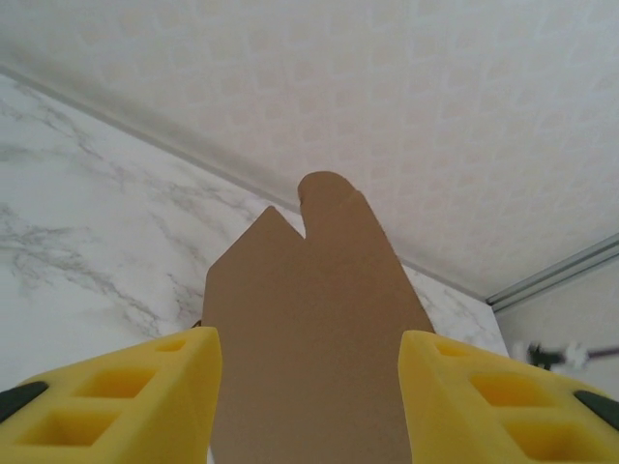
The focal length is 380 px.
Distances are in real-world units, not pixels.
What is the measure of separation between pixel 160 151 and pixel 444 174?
16.72 inches

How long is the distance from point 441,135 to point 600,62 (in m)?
0.197

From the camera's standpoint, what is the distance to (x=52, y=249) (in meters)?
0.358

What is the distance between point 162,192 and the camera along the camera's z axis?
47.6 centimetres

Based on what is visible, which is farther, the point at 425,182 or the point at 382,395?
the point at 425,182

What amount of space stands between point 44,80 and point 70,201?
17.9 centimetres

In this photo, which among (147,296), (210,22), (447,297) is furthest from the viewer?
(447,297)

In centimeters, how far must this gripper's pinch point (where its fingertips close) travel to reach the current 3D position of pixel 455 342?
3.4

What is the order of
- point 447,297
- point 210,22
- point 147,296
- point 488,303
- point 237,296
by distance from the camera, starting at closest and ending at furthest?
point 237,296, point 147,296, point 210,22, point 447,297, point 488,303

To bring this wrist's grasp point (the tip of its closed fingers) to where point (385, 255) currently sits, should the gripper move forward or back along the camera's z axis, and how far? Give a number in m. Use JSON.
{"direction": "forward", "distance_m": 0.126}

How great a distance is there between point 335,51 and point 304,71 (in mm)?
44

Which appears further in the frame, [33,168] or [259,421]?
[33,168]

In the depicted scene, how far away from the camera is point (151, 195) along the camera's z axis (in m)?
0.462

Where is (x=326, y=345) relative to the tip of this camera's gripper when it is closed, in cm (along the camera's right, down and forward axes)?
(1.1, 4.5, 15.1)

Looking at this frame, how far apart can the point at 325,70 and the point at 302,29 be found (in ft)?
0.182

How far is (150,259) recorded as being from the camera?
0.414 m

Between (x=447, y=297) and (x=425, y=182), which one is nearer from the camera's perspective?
(x=425, y=182)

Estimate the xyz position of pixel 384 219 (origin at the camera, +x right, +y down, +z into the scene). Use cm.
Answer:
(13.7, -1.9, 68.0)

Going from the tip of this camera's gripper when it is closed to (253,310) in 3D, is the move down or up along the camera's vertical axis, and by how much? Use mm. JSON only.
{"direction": "down", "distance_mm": 35}

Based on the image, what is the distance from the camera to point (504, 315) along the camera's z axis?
87.6 centimetres

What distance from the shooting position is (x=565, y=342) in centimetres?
75.6

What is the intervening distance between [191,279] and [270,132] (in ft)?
0.763

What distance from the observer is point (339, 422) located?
9.11 inches

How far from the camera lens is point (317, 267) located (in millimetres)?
260

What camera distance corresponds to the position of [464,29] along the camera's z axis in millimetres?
423

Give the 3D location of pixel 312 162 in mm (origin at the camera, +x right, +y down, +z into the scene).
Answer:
(7, -102, 575)

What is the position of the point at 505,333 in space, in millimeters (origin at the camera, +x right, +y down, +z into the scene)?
(445, 234, 848)
